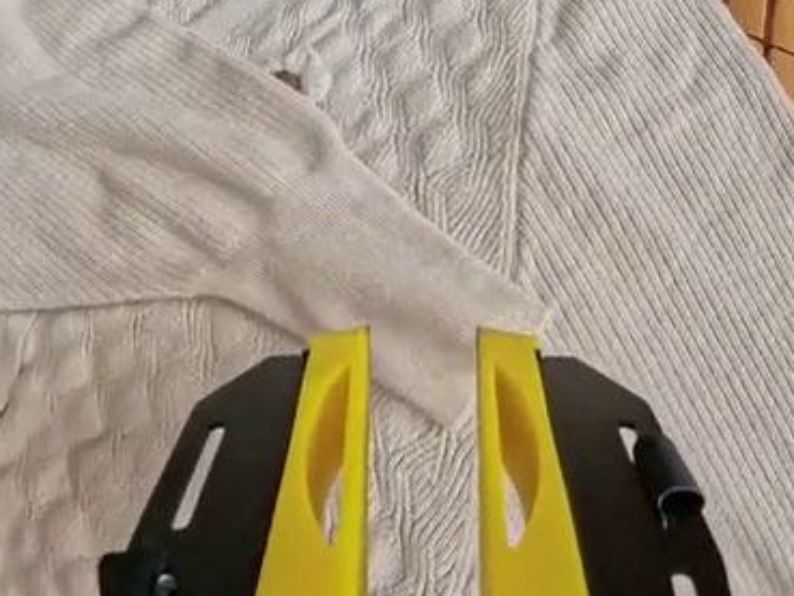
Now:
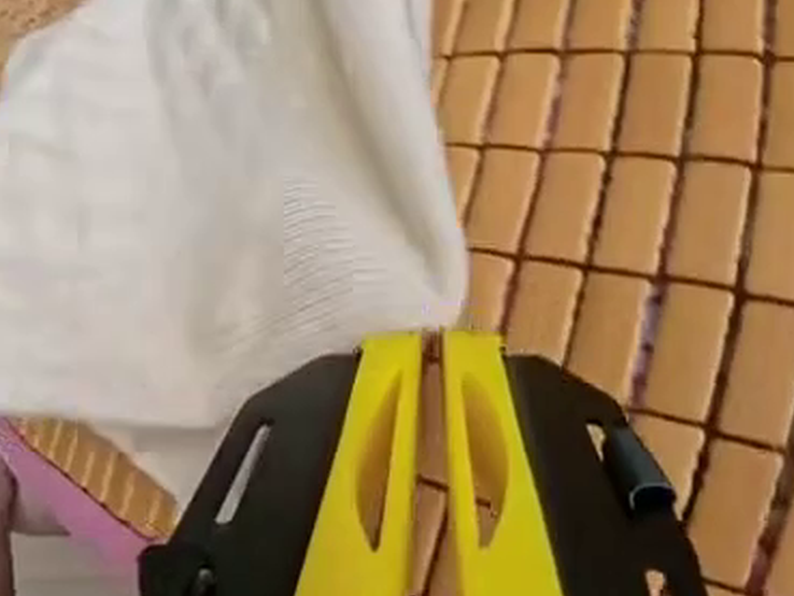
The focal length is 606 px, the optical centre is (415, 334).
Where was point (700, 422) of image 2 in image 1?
out of view
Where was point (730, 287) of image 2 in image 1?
out of view
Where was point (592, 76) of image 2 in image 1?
hidden
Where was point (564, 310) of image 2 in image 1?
out of view
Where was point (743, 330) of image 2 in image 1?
out of view
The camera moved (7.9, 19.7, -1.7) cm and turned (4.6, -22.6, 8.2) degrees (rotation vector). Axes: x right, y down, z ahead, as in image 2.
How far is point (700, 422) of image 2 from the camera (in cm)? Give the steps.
Same point in image 1: out of view, so can't triangulate
Estimated depth ≈ 17.9 cm
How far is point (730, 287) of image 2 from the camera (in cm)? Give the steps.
Same point in image 1: out of view, so can't triangulate
Estimated depth ≈ 18.1 cm
